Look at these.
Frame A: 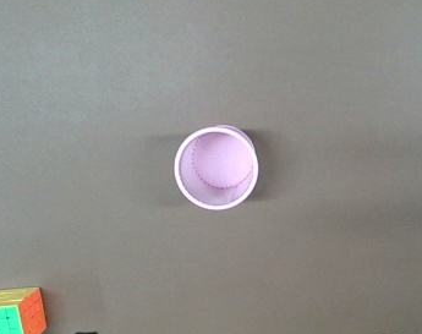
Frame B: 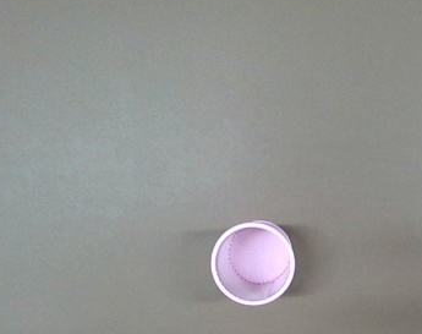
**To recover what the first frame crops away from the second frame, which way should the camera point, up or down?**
Up.

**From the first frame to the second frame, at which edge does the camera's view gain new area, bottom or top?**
Top.

